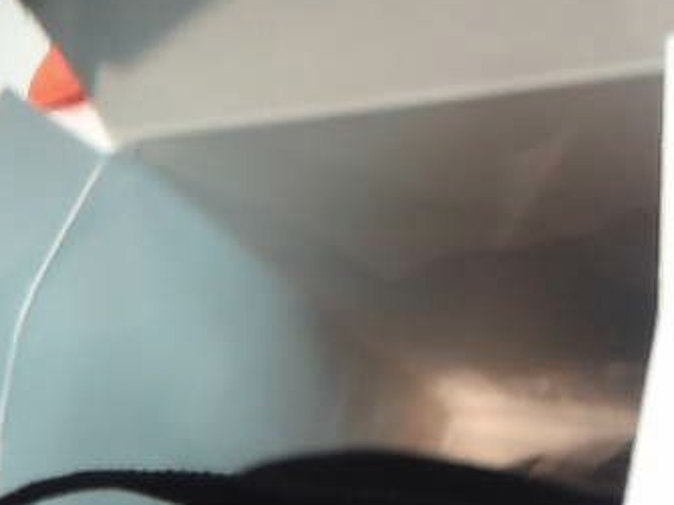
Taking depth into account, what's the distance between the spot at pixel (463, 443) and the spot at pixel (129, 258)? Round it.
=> 6 inches.
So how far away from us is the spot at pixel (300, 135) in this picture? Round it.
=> 7 inches.
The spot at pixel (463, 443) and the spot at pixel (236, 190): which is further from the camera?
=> The spot at pixel (463, 443).
